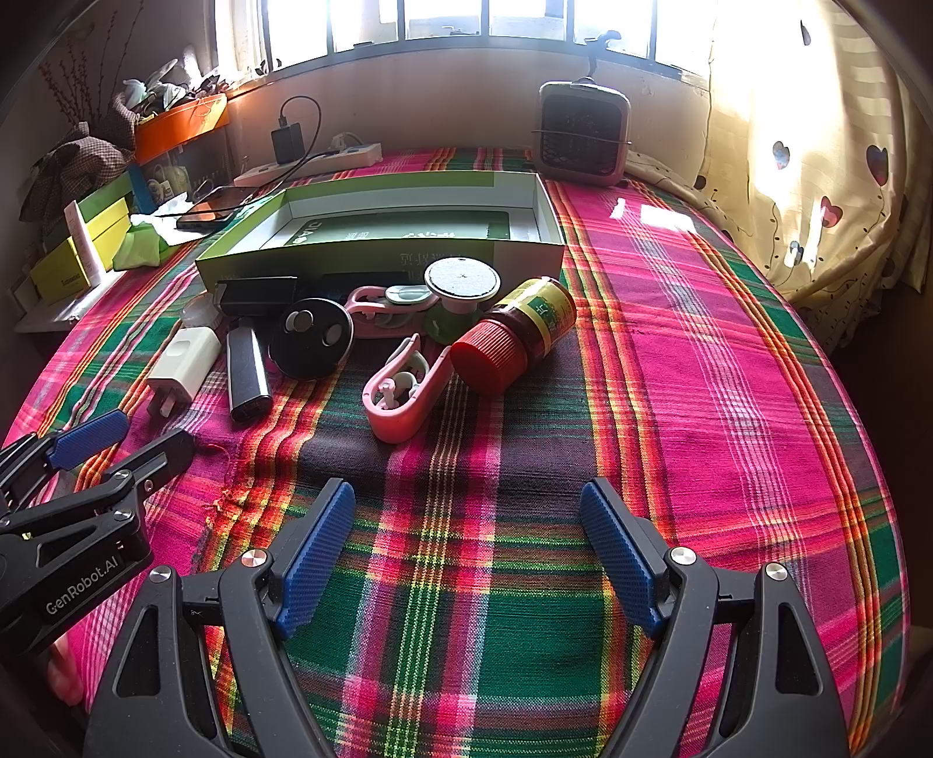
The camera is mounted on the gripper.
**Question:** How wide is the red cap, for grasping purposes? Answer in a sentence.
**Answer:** To grasp the red cap, the gripper must open about 2.8 cm.

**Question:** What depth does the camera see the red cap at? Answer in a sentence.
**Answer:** The red cap is at a depth of 13.1 cm.

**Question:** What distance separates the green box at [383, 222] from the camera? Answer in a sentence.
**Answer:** Along the camera's viewing axis, the green box at [383, 222] is 27.5 cm out.

